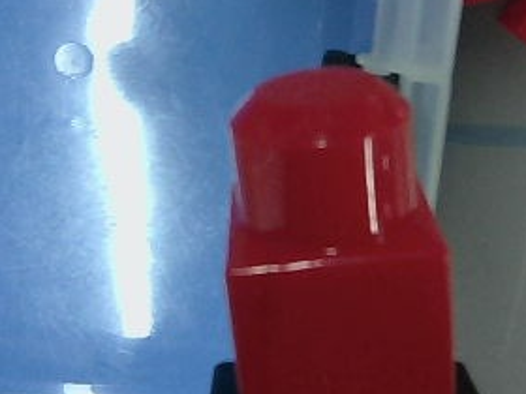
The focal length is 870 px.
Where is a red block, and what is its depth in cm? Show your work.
Position in the image: (335, 276)
Edges: (228, 288), (447, 278)
Apparent size = √((447 − 228)² + (288 − 278)²) = 219 px
Physical size ≈ 3.0 cm
Depth = focal length × physical size / apparent size = 870 × 3.0 / 219 = 11.9 cm
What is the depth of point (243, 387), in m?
0.124
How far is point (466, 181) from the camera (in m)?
0.401
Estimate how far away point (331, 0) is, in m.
0.375
